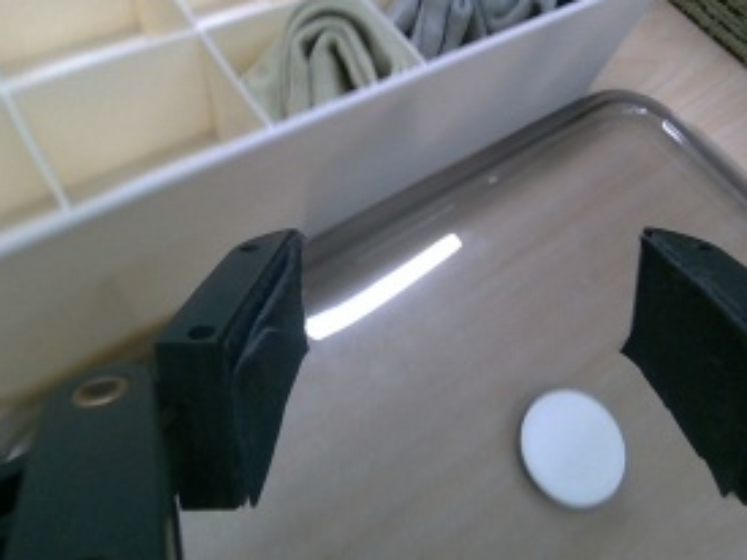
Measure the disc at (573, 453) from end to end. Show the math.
Actual size ≈ 3.5 cm
Opposite edges: (573, 390), (573, 506)
Size in pixels = 506 - 390 = 116 px
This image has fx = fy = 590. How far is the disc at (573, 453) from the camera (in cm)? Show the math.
Depth = focal length * actual size / size in pixels = 590 * 3.5 / 116 = 17.8 cm
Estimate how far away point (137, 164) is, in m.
0.209
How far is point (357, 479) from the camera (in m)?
0.172
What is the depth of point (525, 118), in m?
0.244
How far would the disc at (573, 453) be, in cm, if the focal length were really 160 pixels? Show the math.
Depth = focal length * actual size / size in pixels = 160 * 3.5 / 116 = 4.8 cm
